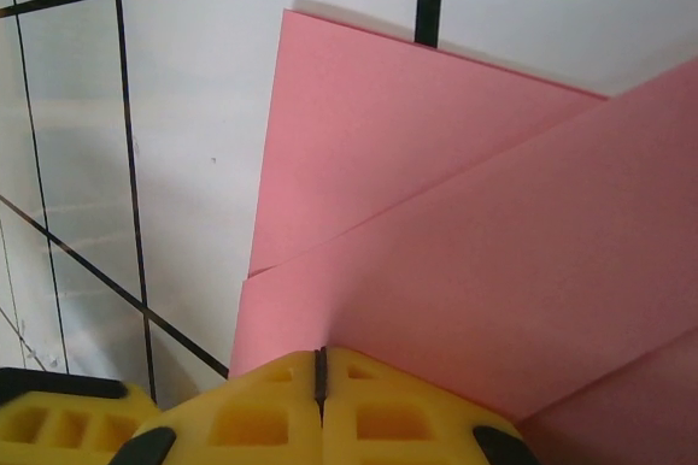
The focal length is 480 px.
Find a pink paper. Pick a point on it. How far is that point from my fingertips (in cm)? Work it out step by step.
Where the fingertips would meet: pixel (322, 377), depth ≈ 9.3 cm
Pink paper: pixel (541, 269), depth ≈ 6.2 cm
Ahead = object depth - fingertip depth = 6.2 - 9.3 = -3.1 cm
Right of the fingertips ≈ 2.8 cm
Down from the fingertips ≈ -2.5 cm
Total distance = √(ahead² + right² + down²) = √((-3.1)² + 2.8² + (-2.5)²) = 4.9 cm
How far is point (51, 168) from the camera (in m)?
0.203
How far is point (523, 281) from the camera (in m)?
0.064
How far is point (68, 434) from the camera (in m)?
0.126
